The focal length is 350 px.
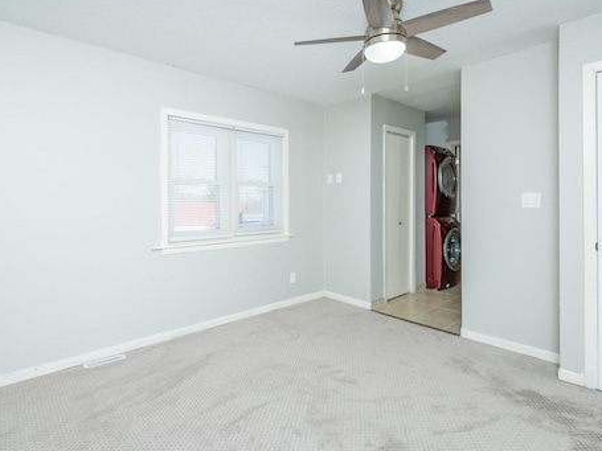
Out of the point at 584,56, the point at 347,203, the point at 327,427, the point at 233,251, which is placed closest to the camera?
the point at 327,427

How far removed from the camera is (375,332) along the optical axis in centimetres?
344

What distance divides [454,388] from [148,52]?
338 cm

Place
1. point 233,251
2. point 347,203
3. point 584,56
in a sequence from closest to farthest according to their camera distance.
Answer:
point 584,56
point 233,251
point 347,203

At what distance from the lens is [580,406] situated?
7.67 feet

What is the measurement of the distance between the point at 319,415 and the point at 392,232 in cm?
285

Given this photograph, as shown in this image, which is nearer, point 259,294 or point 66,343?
point 66,343

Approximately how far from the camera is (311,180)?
14.4 ft

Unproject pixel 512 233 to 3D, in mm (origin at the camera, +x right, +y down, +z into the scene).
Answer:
(1747, 53, 3097)

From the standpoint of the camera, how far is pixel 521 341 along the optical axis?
3.11 meters

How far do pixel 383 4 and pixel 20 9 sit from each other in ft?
7.33

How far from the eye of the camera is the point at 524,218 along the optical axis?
9.94 feet

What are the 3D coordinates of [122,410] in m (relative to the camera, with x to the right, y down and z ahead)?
(-1.08, 1.10, 2.06)

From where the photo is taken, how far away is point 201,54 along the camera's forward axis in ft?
9.06

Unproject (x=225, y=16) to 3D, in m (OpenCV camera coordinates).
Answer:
(-0.51, -1.39, 2.18)

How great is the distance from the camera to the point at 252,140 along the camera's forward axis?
148 inches

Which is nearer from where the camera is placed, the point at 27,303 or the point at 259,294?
the point at 27,303

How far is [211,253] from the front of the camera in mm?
3417

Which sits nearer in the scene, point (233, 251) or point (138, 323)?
point (138, 323)

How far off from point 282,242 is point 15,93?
9.27ft

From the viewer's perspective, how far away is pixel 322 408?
2188 millimetres

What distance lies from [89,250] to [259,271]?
1783mm

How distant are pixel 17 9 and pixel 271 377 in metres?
2.97
